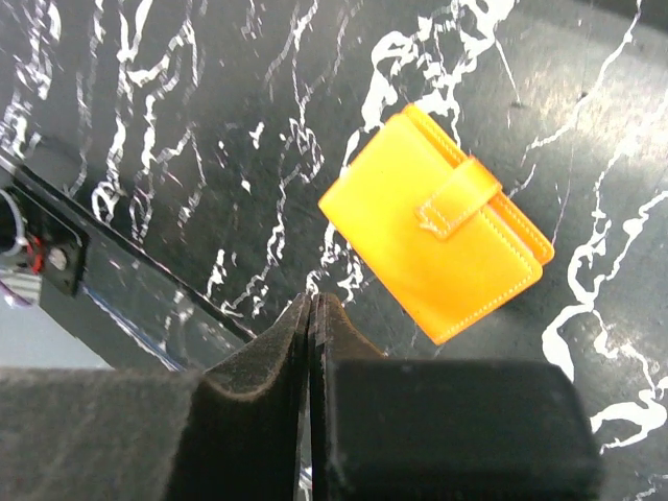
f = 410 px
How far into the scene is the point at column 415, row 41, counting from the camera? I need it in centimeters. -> 21.3
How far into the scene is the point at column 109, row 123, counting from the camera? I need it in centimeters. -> 32.9
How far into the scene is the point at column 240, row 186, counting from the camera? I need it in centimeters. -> 28.0
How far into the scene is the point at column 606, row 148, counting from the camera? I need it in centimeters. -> 18.5
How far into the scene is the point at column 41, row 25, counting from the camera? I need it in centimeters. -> 34.5
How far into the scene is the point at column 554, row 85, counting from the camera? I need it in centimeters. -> 18.9
